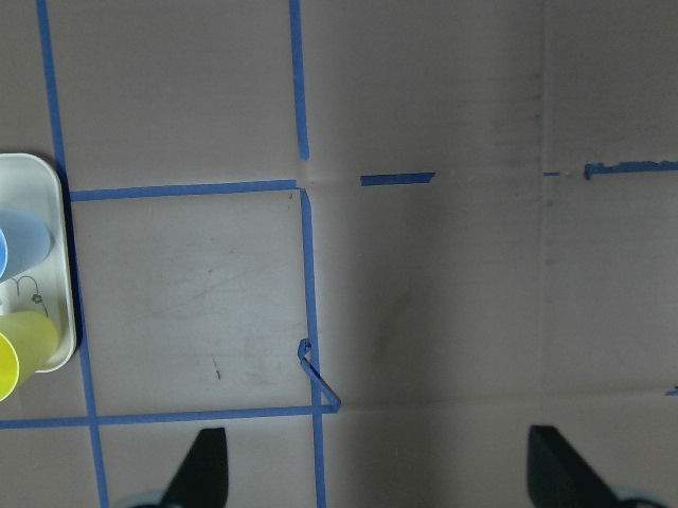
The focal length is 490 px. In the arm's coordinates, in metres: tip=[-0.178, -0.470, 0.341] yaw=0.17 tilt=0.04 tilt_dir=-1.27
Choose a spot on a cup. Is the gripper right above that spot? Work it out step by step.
Cup: pixel (24, 233)
Where the gripper would land: (352, 263)
Gap right in the image ~ -0.300 m
Gap up in the image ~ 0.038 m
Image right, in the arm's axes = (cos(yaw), sin(yaw)) = (cos(0.17), sin(0.17)) = (0.986, 0.169)
Image up, in the arm's axes = (-sin(yaw), cos(yaw)) = (-0.169, 0.986)
Move = gap right * image right + gap up * image up = -0.300 * (0.986, 0.169) + 0.038 * (-0.169, 0.986) = (-0.302, -0.013) m
Target = tip + move = (-0.178, -0.470) + (-0.302, -0.013) = (-0.480, -0.483) m
Length of the move = sqrt((-0.302)**2 + (-0.013)**2) = 0.302 m
Lined up (within 0.02 m)? 0.302 >= 0.02, so no
